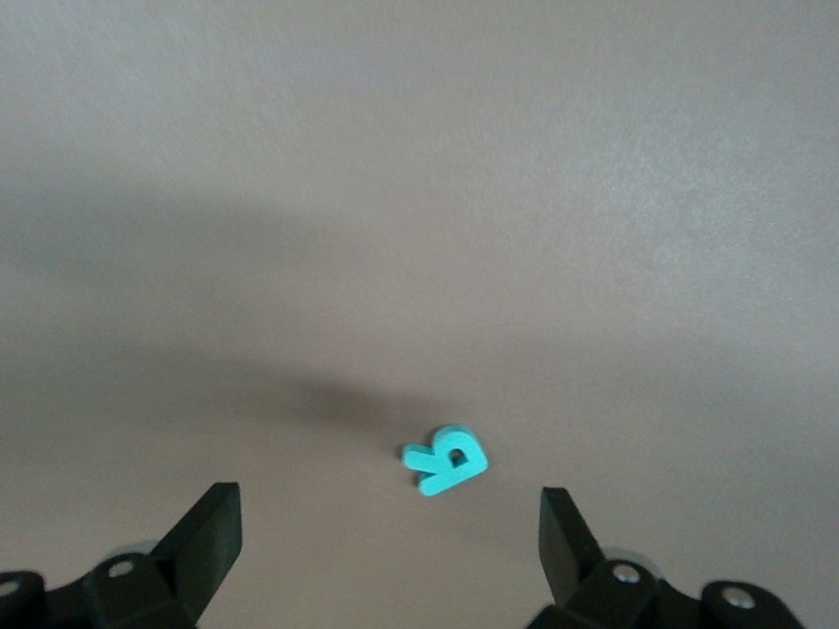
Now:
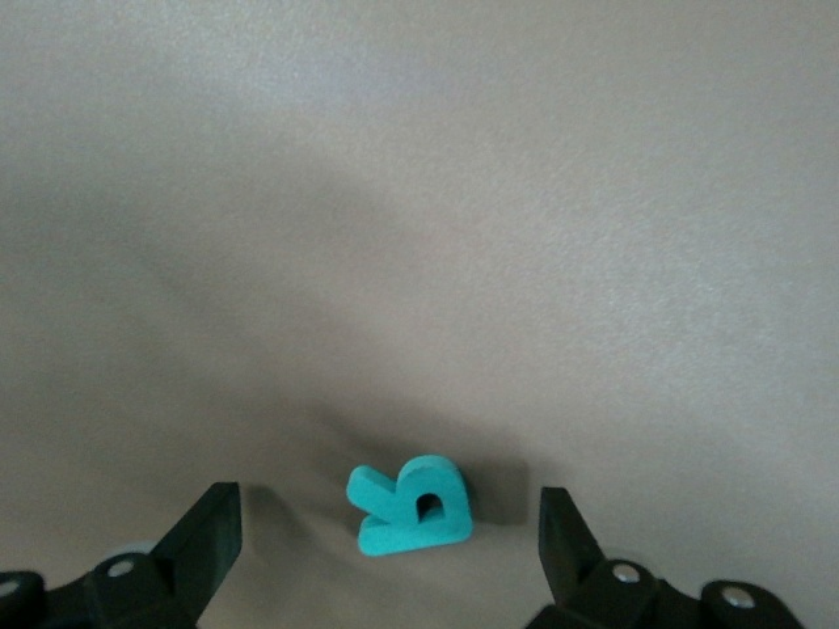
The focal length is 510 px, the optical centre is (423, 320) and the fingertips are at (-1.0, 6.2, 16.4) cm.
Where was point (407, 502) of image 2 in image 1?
[443, 458]
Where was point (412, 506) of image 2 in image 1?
[447, 460]
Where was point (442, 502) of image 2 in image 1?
[464, 452]
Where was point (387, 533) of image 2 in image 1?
[436, 480]
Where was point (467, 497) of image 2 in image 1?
[480, 446]
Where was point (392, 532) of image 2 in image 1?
[439, 478]
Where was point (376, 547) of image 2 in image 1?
[431, 489]
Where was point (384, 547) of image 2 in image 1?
[436, 488]
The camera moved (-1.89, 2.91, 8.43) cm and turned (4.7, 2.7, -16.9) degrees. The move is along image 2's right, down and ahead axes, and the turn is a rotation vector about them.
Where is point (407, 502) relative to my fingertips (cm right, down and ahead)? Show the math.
Same point in image 1: (443, 458)
Lens distortion: small
Without the rotation = (443, 458) rotated by (-4.7, -2.7, 16.9) degrees = (371, 500)
Parallax in x = 371 - 407 = -36 px
Pixels from centre = 371 - 423 = -52 px
Depth = (focal length × move right - pixels from centre × move ahead) / parallax = (510 × (-1.89) - (-52) × 8.43) / (-36) = (-963.9 - (-438.36)) / (-36) = -525.54 / (-36) = 14.6 cm
Right of the camera = (x - centre x) × depth / focal length = (407 - 423) × 14.6 / 510 = -0.5 cm
Down from the camera = (y - centre y) × depth / focal length = (502 - 320) × 14.6 / 510 = 5.2 cm
Offset = (right, down, depth) - fingertips = (-0.5, 5.2, 14.6) - (-1.0, 6.2, 16.4) = (0.5, -1.0, -1.8) cm
If I closed now, would that point be between the fingertips? maybe
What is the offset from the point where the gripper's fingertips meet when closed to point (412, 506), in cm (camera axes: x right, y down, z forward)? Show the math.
Same point in image 1: (447, 460)
Lens distortion: small
Without the rotation = (447, 460) rotated by (-4.7, -2.7, 16.9) degrees = (374, 503)
Parallax in x = 374 - 412 = -38 px
Pixels from centre = 374 - 423 = -49 px
Depth = (focal length × move right - pixels from centre × move ahead) / parallax = (510 × (-1.89) - (-49) × 8.43) / (-38) = (-963.9 - (-413.07)) / (-38) = -550.83 / (-38) = 14.5 cm
Right of the camera = (x - centre x) × depth / focal length = (412 - 423) × 14.5 / 510 = -0.3 cm
Down from the camera = (y - centre y) × depth / focal length = (506 - 320) × 14.5 / 510 = 5.3 cm
Offset = (right, down, depth) - fingertips = (-0.3, 5.3, 14.5) - (-1.0, 6.2, 16.4) = (0.7, -0.9, -1.9) cm
If I closed now, would that point be between the fingertips? maybe
